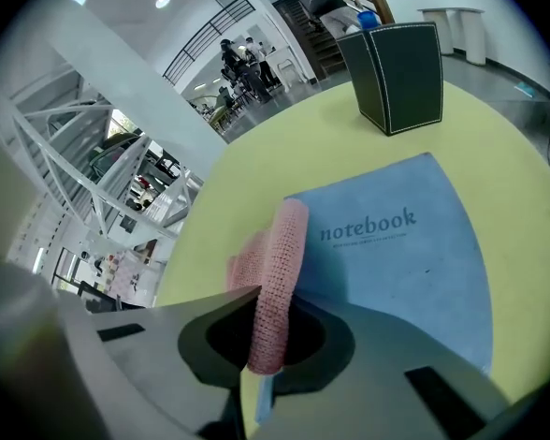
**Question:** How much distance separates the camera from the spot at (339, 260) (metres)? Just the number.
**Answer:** 0.091

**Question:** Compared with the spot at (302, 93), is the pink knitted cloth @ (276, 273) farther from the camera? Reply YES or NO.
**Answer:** NO

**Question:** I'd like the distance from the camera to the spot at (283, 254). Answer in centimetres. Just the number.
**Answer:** 9.2

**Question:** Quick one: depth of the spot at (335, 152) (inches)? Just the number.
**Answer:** 6.2

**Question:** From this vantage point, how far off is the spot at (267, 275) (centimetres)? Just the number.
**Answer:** 8.9

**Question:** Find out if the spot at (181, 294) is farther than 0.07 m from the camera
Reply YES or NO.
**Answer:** YES

